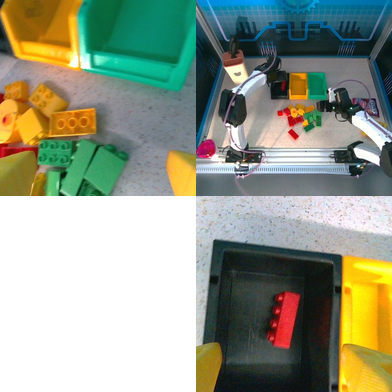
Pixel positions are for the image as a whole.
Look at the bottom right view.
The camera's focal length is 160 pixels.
Before I do anything, I need to know how wide the single red brick at (284, 319) is.
2.7 cm
In this picture, how far from the camera is the black bin at (213, 297)?
12.9 cm
How much distance separates the camera from the single red brick at (284, 319)?
18.4 cm
What is the true length of the single red brick at (284, 319), not its size in pixels?
6.5 cm
